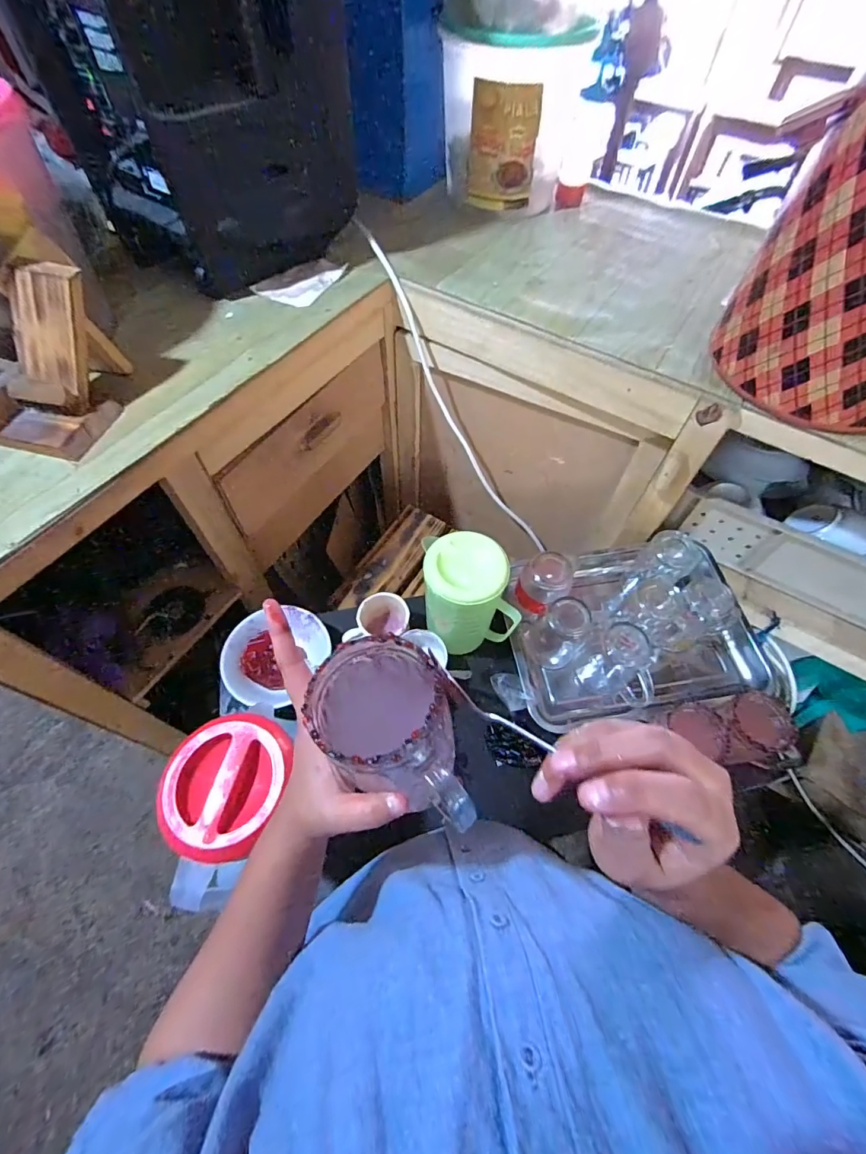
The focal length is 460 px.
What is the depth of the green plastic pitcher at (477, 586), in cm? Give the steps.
Opposite edges: (465, 531), (465, 655)
True size ≈ 17.6 cm
Size in pixels = 655 − 531 = 124 px
Depth = focal length × true size ÷ size in pixels = 460 × 17.6 ÷ 124 = 65.3 cm
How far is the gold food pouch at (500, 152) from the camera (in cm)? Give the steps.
Opposite edges: (507, 82), (496, 211)
True size ≈ 22.4 cm
Size in pixels = √((507 − 496)² + (211 − 82)²) = 129 px
Depth = focal length × true size ÷ size in pixels = 460 × 22.4 ÷ 129 = 79.9 cm
